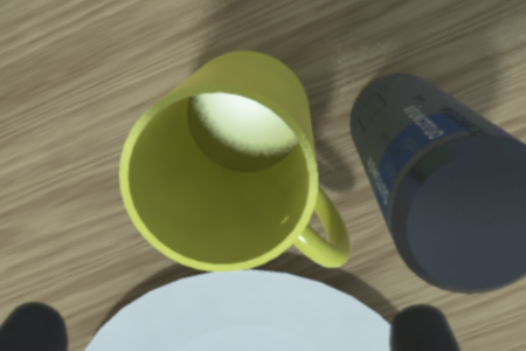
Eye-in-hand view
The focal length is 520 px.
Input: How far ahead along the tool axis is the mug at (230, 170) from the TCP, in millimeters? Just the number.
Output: 192
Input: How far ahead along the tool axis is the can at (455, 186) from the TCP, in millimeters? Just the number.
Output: 63
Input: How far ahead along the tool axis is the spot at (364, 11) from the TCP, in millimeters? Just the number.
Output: 198
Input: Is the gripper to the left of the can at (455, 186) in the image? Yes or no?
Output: Yes
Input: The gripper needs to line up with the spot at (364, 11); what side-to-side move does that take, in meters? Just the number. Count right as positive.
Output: 0.050
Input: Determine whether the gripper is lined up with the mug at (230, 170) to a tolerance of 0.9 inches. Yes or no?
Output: No
